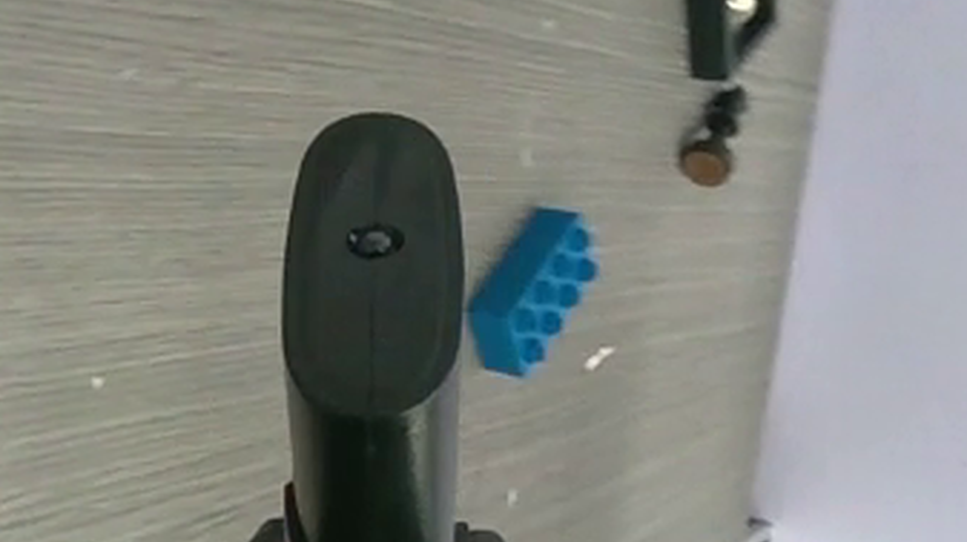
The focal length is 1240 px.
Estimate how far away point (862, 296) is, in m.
0.799
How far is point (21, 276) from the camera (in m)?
0.294
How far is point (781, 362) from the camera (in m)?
0.829
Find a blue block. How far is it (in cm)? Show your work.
Location: (540, 276)
Edges: (486, 364), (579, 216)
Apparent span = sqrt((579 - 486)^2 + (364 - 216)^2) = 175 px
Physical span: about 7.0 cm
Depth = focal length * physical span / apparent span = 1240 * 7.0 / 175 = 49.6 cm
